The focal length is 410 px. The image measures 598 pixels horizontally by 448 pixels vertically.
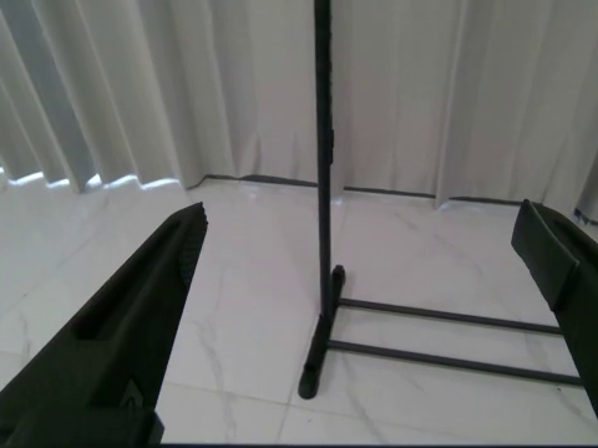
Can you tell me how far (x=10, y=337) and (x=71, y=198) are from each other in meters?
0.641

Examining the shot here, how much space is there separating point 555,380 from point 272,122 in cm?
109.6

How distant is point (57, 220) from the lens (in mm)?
1442

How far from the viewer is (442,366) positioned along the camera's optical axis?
0.911 metres

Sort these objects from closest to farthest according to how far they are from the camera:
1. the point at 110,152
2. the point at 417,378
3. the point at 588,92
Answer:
the point at 417,378, the point at 588,92, the point at 110,152

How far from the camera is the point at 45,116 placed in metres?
1.425

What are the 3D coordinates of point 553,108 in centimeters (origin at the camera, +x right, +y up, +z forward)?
(75.3, 34.1, 114.1)

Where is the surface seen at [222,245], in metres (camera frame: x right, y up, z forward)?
(-0.238, -0.069, 1.304)

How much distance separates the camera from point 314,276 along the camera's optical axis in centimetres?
117.4

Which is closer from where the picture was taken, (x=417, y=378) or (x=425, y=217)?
(x=417, y=378)

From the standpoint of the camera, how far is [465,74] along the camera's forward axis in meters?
1.135

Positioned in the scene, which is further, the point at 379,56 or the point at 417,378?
the point at 379,56

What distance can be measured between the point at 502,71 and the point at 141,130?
1166 mm

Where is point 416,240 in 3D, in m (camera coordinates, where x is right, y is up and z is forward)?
(0.381, -0.054, 1.287)

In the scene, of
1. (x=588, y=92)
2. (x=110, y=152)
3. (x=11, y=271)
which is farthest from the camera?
(x=110, y=152)

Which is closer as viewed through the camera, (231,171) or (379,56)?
(379,56)

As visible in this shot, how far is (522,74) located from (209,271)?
3.503 feet

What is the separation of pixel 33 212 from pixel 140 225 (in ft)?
1.374

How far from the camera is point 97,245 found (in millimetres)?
1328

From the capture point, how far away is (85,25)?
122.3 centimetres

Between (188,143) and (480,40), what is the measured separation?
0.975 meters

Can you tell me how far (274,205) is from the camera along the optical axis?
1.466 m

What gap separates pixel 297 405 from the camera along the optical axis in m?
0.863
